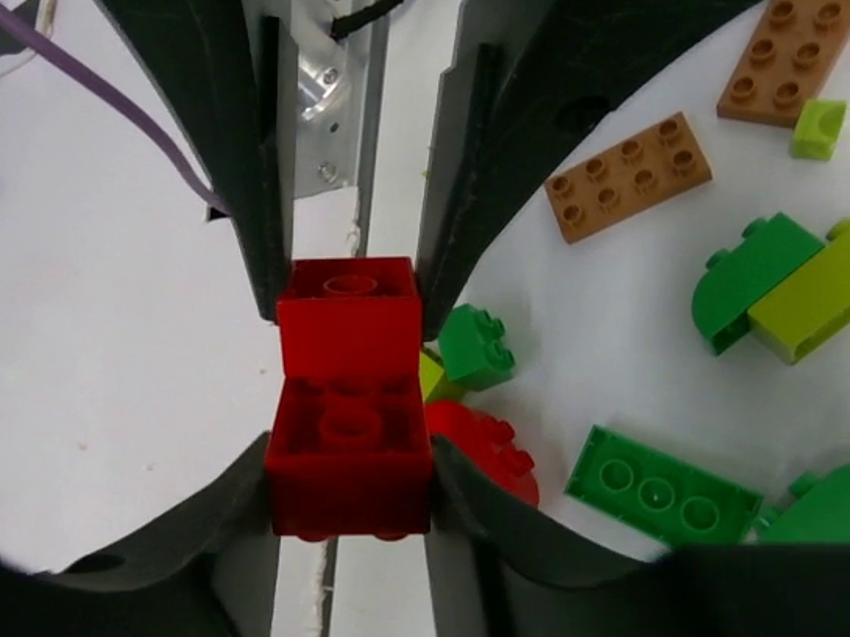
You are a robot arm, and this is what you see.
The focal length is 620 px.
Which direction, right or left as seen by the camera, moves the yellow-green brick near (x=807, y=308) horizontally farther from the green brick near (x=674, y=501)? right
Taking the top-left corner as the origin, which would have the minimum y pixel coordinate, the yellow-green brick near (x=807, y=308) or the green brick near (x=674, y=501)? the yellow-green brick
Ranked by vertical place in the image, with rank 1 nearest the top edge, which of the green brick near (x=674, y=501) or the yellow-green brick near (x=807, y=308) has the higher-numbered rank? the green brick
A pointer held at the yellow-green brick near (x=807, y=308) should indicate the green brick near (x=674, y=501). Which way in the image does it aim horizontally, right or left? left
